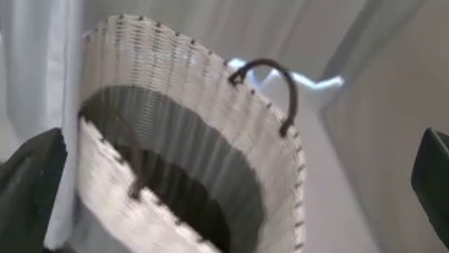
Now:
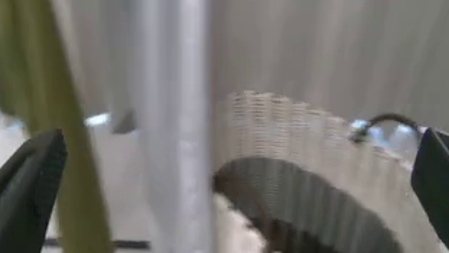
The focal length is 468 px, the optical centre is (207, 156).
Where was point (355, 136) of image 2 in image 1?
[232, 77]
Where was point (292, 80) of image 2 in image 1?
[175, 8]
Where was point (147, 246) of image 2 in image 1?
hidden
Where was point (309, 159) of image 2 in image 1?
[185, 94]
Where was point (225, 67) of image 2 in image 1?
out of view
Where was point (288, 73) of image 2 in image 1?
[171, 0]
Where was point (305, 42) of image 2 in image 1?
out of view
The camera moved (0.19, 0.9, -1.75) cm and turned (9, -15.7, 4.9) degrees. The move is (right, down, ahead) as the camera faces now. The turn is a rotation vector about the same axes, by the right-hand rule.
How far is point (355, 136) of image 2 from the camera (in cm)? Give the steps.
Same point in image 1: (232, 77)
Lens distortion: small
Without the rotation = (232, 77) rotated by (-9, 15.7, -4.9) degrees = (361, 142)
Disparity in x = 361 − 355 = 6 px, too small to triangulate
Depth ≈ 83.2 cm
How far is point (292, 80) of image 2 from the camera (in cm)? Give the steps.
Same point in image 1: (175, 8)
Lens distortion: small
Without the rotation = (175, 8) rotated by (-9, 15.7, -4.9) degrees = (294, 82)
Disparity in x = 294 − 292 = 2 px, too small to triangulate
Depth ≈ 145.0 cm
